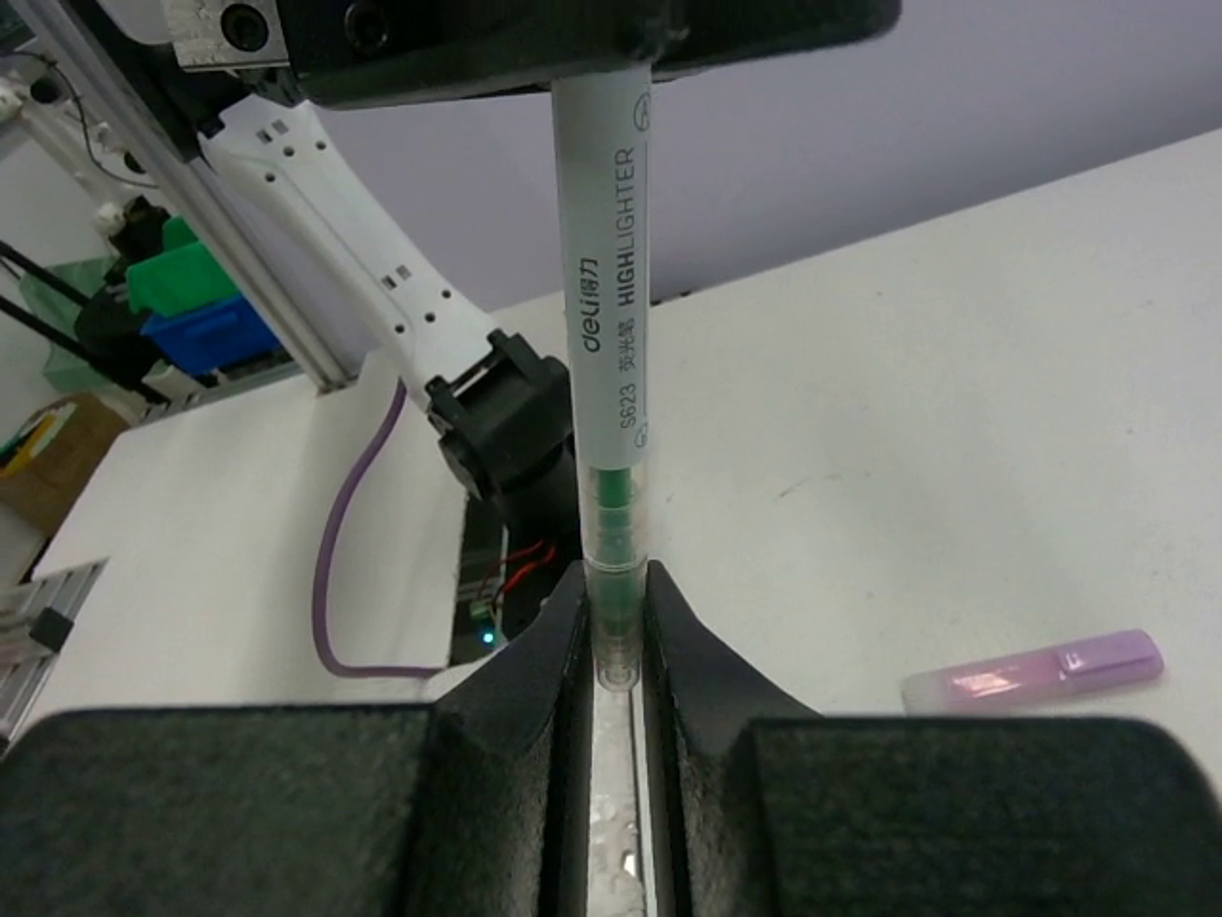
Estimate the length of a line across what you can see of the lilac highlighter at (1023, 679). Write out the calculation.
Physical size ≈ 11.9 cm
Opposite edges: (903, 705), (1159, 652)
Apparent size = √((1159 - 903)² + (705 - 652)²) = 261 px
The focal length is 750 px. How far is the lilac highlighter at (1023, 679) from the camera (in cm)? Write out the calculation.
Depth = focal length × physical size / apparent size = 750 × 11.9 / 261 = 34.2 cm
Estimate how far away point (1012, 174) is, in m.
0.68
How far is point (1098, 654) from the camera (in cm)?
35.7
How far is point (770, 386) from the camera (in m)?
0.58
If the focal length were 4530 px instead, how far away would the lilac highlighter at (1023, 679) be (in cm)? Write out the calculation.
Depth = focal length × physical size / apparent size = 4530 × 11.9 / 261 = 206.5 cm
